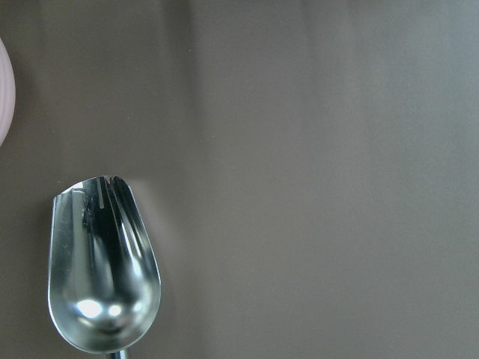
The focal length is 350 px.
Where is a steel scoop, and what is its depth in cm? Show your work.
Pixel: (102, 269)
Edges: (48, 267), (157, 267)
Apparent size = 157 − 48 = 109 px
Physical size ≈ 9.5 cm
Depth = focal length × physical size ÷ apparent size = 350 × 9.5 ÷ 109 = 30.5 cm
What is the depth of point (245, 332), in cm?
32.7
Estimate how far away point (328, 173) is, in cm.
31.6
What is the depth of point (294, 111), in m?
0.313
